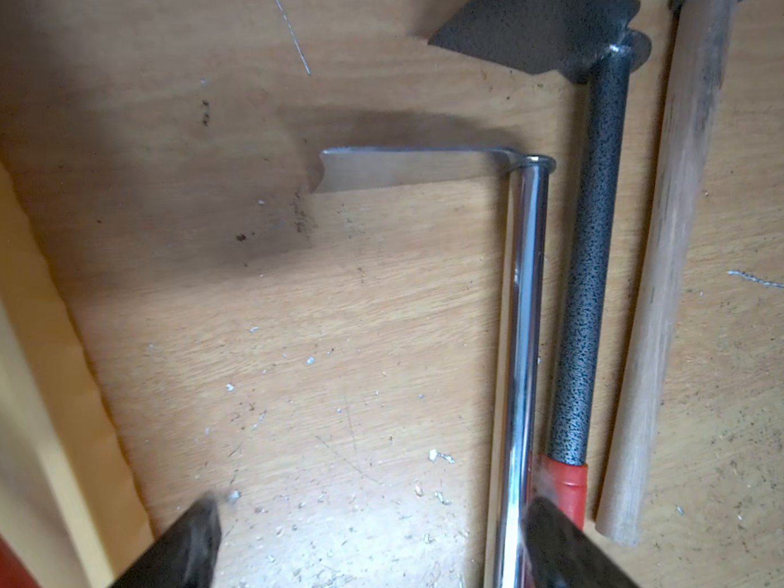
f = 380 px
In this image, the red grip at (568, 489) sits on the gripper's right.
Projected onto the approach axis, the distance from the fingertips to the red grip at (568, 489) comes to 8.3 centimeters.
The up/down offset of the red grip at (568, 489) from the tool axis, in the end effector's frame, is 9.7 centimeters down.
